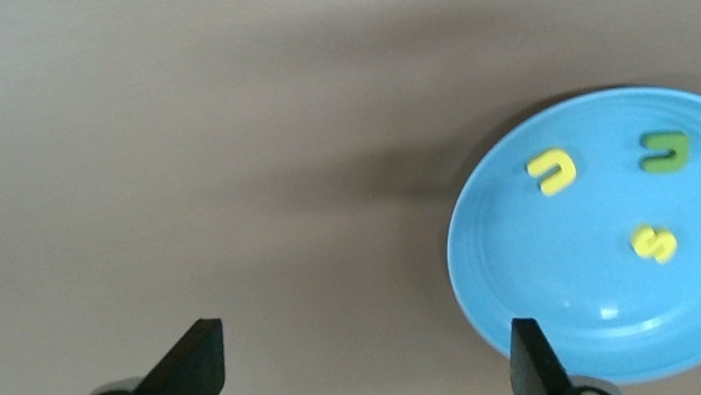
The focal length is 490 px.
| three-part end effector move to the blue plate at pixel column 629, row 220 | 6 inches right; 0 inches up; 5 inches forward |
